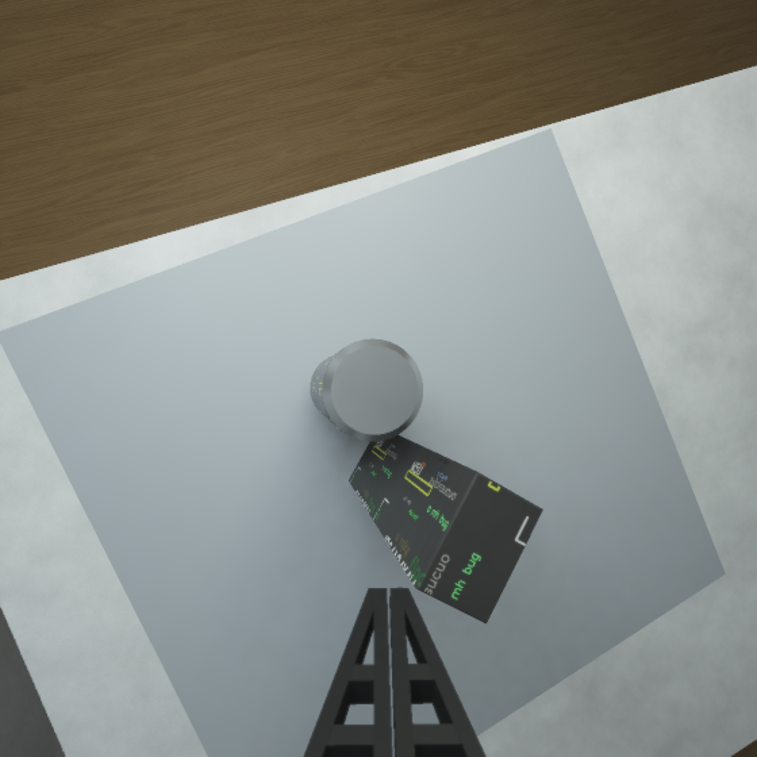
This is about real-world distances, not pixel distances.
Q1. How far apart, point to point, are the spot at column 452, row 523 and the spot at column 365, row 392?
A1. 80 mm.

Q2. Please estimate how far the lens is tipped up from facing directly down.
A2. 12 degrees.

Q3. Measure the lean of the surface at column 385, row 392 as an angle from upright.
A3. 90 degrees.

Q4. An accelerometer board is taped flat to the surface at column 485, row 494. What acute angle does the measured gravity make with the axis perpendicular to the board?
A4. 0 degrees.

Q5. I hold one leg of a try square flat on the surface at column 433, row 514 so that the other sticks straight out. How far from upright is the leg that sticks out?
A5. 90 degrees.

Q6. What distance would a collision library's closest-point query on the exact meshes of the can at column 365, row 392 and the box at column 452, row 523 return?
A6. 16 mm.

